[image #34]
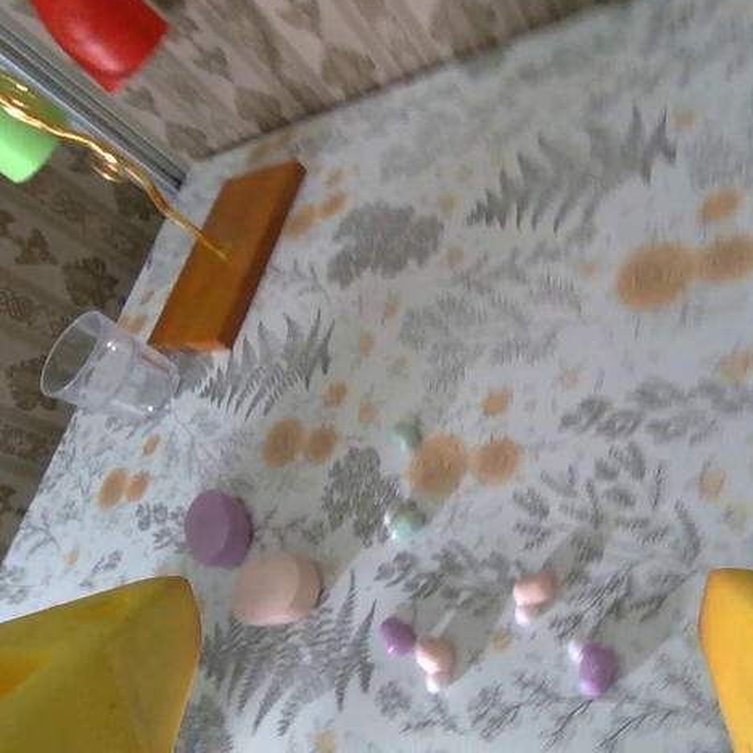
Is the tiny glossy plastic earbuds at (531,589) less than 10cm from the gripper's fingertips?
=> No
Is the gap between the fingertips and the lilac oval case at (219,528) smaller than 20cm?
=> No
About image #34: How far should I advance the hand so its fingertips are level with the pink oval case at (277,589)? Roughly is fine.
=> 22cm
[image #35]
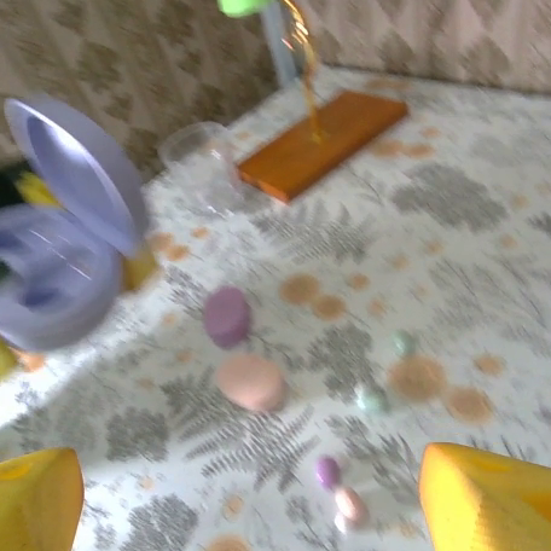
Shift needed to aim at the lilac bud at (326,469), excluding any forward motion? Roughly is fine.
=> 6cm to the right, 18cm down
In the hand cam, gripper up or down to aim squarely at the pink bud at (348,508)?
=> Down
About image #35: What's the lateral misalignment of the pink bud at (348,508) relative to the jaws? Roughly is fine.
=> 7cm to the right
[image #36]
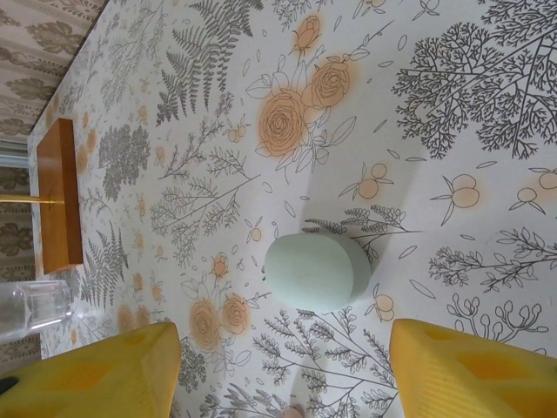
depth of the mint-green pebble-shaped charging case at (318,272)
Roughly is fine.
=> 17cm
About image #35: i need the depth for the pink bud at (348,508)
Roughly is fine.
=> 30cm
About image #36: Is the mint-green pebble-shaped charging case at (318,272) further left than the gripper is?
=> No
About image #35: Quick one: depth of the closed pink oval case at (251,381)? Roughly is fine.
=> 38cm
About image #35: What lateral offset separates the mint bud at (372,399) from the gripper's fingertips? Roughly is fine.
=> 10cm to the right
